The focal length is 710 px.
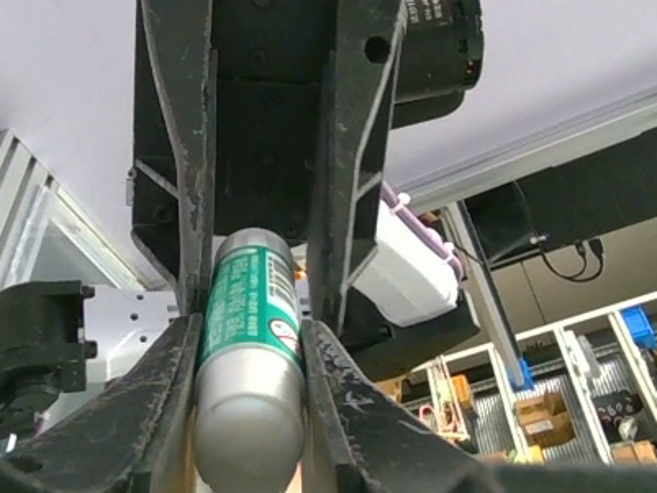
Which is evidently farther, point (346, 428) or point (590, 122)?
point (590, 122)

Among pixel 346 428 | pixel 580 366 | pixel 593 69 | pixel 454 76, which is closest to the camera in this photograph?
pixel 346 428

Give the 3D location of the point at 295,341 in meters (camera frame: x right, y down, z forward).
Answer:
(-0.006, 0.017, 0.127)

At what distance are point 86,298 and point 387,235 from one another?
23.1 centimetres

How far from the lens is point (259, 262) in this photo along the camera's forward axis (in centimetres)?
15.2

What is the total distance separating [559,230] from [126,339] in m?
0.66

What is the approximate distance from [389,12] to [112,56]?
1.926 ft

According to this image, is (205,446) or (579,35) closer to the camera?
(205,446)

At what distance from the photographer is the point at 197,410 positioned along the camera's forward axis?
0.11 m

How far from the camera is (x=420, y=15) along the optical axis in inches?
11.35

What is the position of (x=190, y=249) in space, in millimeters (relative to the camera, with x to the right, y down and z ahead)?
(-32, 1, 158)

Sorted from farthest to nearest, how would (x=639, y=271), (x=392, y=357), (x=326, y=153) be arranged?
(x=639, y=271) > (x=392, y=357) > (x=326, y=153)

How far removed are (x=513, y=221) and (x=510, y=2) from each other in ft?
1.19

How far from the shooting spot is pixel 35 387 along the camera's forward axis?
0.49 meters

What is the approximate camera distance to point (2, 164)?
72.2 cm

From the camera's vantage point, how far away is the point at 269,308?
13.2cm

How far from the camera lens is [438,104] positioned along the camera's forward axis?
334 millimetres

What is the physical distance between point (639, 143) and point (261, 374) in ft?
3.02

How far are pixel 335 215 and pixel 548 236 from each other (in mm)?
863

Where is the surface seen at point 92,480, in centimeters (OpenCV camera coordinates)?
(-2.4, 2.3, 6.8)

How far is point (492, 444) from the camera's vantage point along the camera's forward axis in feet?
13.85

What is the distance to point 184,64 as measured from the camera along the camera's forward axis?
0.590ft

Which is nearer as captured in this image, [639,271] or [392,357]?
[392,357]
